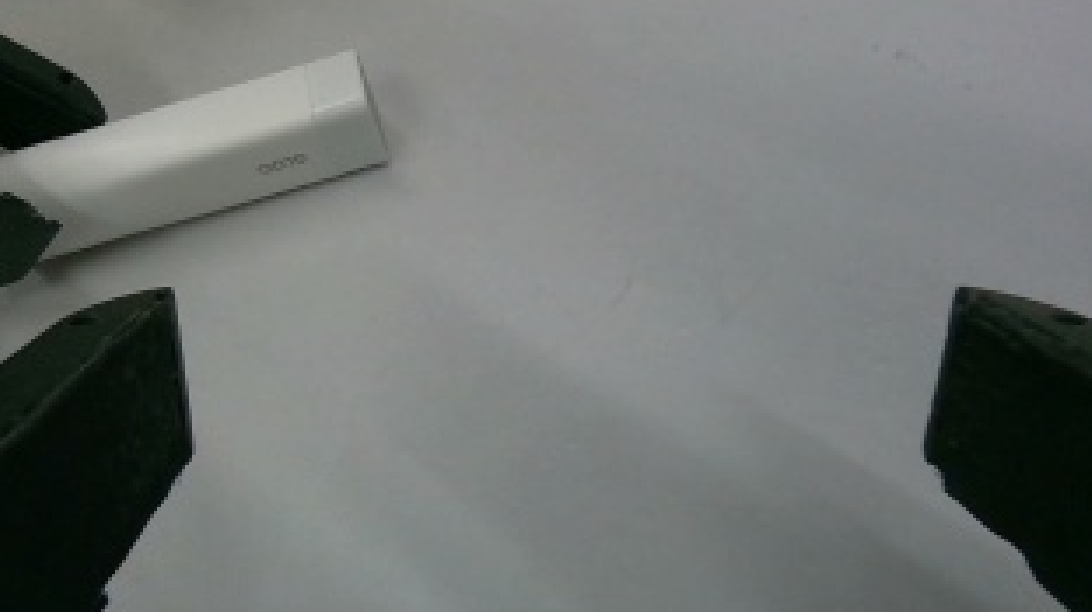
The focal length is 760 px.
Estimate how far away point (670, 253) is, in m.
0.146
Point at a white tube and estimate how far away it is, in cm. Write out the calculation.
Position in the image: (281, 131)
Edges: (159, 108), (191, 215)
Span in pixels = √((191 − 159)² + (215 − 108)²) = 112 px
Actual span ≈ 2.4 cm
Depth = focal length × actual span / span in pixels = 760 × 2.4 / 112 = 16.3 cm
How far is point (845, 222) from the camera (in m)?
0.143
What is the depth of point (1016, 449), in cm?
7.6
